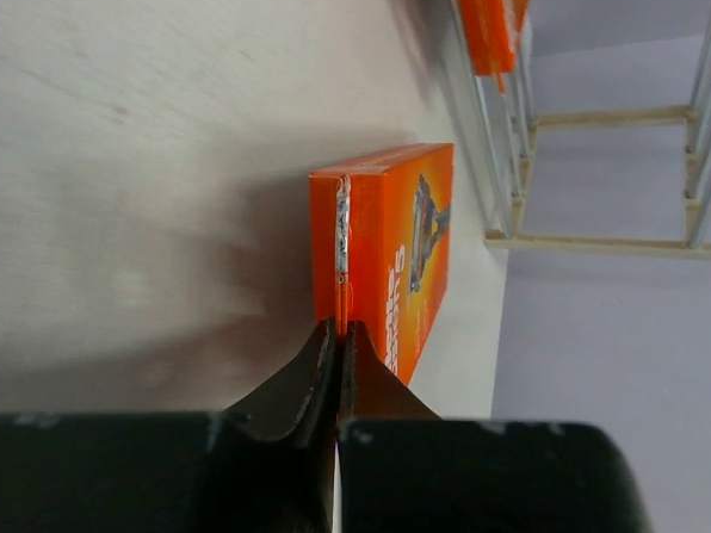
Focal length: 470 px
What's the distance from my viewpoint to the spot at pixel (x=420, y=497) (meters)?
0.029 m or so.
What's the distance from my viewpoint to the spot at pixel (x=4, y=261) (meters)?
0.108 m or so.
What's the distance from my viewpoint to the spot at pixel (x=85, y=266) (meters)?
0.125 m or so.
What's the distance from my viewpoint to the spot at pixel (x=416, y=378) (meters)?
0.353 m or so.
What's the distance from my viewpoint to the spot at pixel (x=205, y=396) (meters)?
0.166 m or so.
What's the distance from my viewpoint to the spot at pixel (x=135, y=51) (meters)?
0.133 m or so.
